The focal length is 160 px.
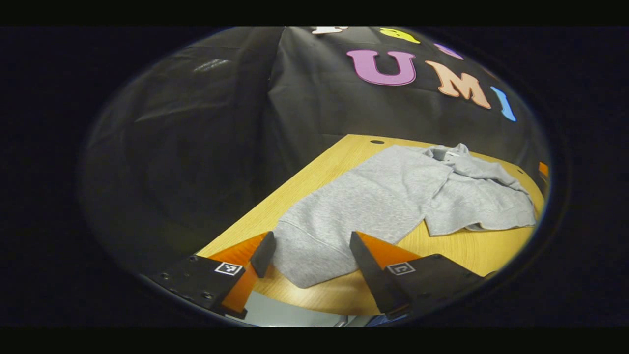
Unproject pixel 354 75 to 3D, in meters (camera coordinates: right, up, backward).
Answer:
(0.173, 0.516, -0.516)

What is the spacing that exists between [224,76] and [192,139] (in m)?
0.267

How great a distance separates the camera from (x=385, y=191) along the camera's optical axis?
235mm

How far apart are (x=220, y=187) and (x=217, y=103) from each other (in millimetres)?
354

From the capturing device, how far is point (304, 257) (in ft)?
0.458

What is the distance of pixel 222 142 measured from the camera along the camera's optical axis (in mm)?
486

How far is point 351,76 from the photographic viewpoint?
0.523 meters

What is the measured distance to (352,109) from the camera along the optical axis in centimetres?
62.7

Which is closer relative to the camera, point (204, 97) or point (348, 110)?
point (204, 97)

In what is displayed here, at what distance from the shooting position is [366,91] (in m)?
0.549

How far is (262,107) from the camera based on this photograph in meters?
0.607

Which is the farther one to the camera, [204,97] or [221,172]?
[221,172]

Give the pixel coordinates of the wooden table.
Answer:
(457,250)

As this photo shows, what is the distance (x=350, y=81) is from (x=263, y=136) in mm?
506

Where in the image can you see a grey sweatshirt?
(393, 196)

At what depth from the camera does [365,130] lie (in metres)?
0.675

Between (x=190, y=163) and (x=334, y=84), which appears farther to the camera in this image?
(x=334, y=84)

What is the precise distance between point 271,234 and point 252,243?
27 millimetres

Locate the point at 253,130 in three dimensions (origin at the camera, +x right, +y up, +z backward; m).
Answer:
(-0.263, 0.249, -0.615)
